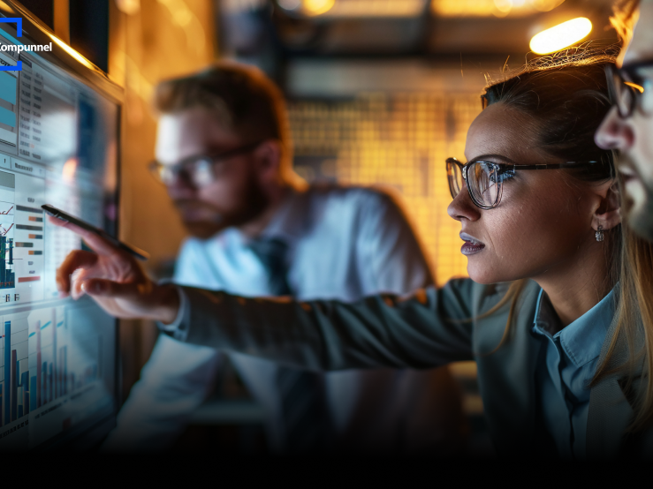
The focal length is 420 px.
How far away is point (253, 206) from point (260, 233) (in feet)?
0.25

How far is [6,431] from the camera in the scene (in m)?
0.45

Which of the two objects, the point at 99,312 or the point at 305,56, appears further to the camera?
the point at 305,56

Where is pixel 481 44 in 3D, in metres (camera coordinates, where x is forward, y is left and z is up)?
(1.72, -0.63, 0.82)

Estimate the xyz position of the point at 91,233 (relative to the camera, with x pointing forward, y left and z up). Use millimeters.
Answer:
(534, 303, 14)

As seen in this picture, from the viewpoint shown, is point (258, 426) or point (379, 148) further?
point (379, 148)

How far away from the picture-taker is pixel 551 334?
0.53 metres

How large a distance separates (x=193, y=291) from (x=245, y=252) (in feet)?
1.60

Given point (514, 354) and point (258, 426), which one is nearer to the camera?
point (514, 354)

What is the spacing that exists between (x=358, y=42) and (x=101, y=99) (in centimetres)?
162

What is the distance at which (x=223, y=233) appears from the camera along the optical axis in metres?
1.14

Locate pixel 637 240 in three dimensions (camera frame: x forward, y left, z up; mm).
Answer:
(446, -326, 4)

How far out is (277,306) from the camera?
69 cm

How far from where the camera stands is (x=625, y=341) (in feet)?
1.53

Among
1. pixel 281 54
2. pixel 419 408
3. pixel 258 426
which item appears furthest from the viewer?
pixel 281 54

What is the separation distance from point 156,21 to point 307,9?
546 millimetres

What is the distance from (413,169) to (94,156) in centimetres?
161

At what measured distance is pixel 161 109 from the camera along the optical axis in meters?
1.04

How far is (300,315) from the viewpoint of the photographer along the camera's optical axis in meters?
0.69

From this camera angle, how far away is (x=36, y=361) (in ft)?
1.62

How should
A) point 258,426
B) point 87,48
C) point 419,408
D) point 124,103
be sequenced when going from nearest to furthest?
1. point 87,48
2. point 124,103
3. point 419,408
4. point 258,426

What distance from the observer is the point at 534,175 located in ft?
1.52

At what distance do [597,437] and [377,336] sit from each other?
12.1 inches
